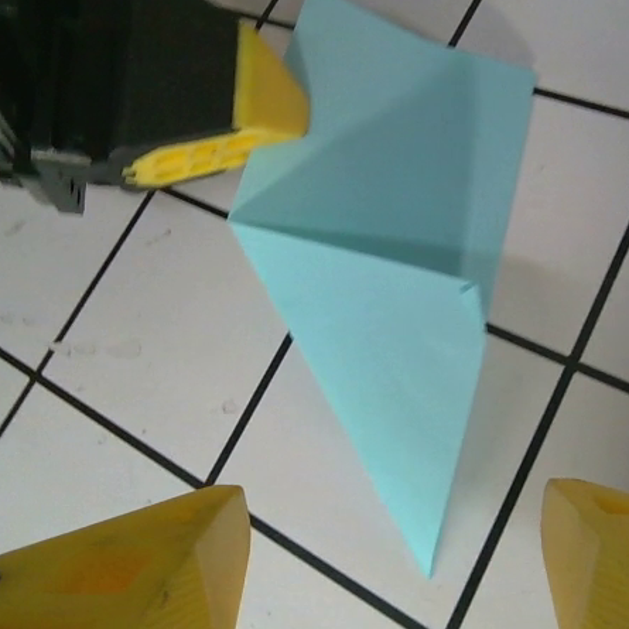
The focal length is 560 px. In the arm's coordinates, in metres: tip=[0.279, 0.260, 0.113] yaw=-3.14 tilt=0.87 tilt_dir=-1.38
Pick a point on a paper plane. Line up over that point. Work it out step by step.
Paper plane: pixel (380, 245)
Going straight down, the gripper lands at: (460, 521)
Offset right in the picture ≈ -0.022 m
Offset up in the picture ≈ 0.097 m
Picture right, in the arm's axes = (cos(yaw), sin(yaw)) = (cos(-3.14), sin(-3.14)) = (-1.000, -0.002)
Picture up, in the arm's axes = (-sin(yaw), cos(yaw)) = (0.002, -1.000)
Move = offset right * picture right + offset up * picture up = -0.022 * (-1.000, -0.002) + 0.097 * (0.002, -1.000) = (0.022, -0.097) m
Goal = tip + move = (0.279, 0.260) + (0.022, -0.097) = (0.301, 0.163) m
Length of the move = sqrt(0.022^2 + (-0.097)^2) = 0.099 m
Already lined up (within 0.02 m)? 0.099 >= 0.02, so no
